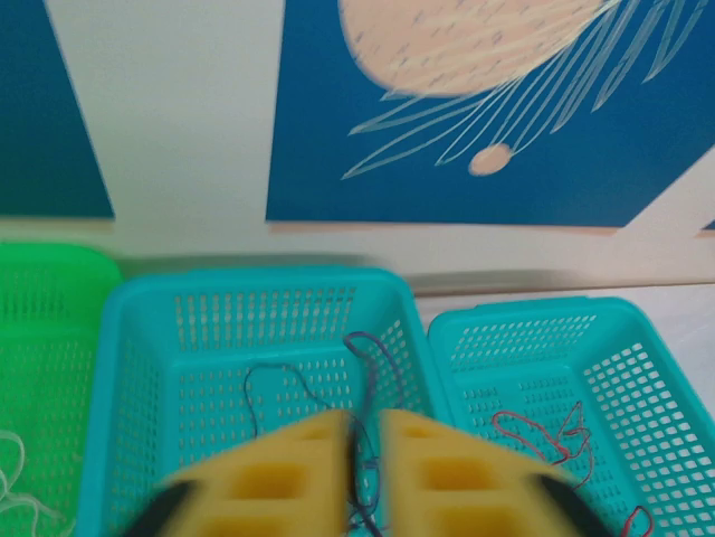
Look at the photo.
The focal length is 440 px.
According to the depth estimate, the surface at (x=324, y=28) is 264 mm from the camera.
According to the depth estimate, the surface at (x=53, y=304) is 400 mm from the camera.
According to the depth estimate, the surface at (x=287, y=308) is 421 mm from the camera.
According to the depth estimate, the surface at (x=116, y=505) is 285 mm from the camera.
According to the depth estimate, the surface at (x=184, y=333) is 407 mm from the camera.
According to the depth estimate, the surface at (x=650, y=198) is 473 mm from the camera.
